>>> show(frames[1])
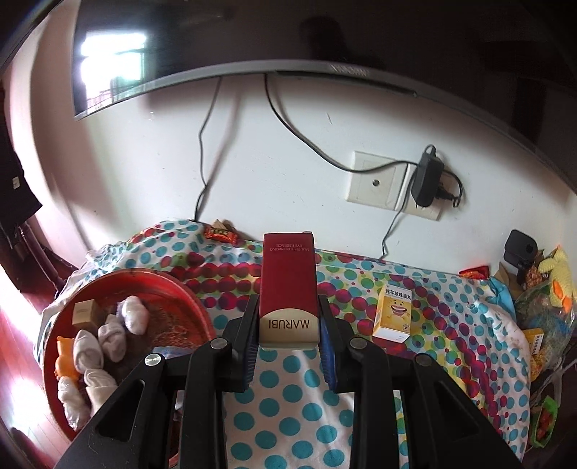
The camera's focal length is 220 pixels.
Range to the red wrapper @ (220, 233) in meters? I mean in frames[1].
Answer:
0.431 meters, roughly.
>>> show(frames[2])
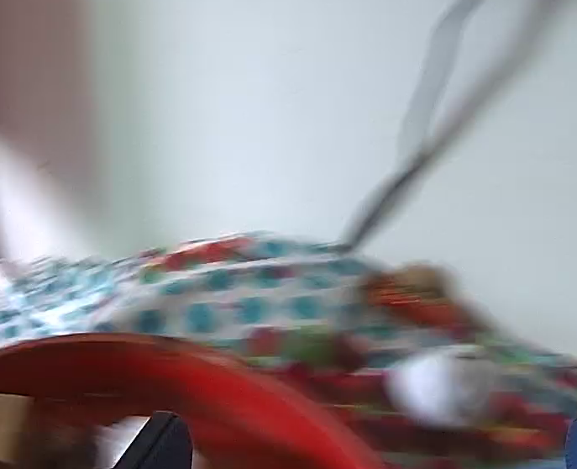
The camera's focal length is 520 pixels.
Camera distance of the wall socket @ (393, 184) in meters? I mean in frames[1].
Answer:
The depth is 0.311 meters.
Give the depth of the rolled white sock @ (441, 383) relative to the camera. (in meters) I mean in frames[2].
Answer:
About 0.270 meters.
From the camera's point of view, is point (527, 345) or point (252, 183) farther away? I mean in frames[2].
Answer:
I'd go with point (252, 183).
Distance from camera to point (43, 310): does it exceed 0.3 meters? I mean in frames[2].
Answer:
yes
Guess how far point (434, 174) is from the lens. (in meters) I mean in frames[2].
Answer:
The camera is 0.362 meters from point (434, 174).
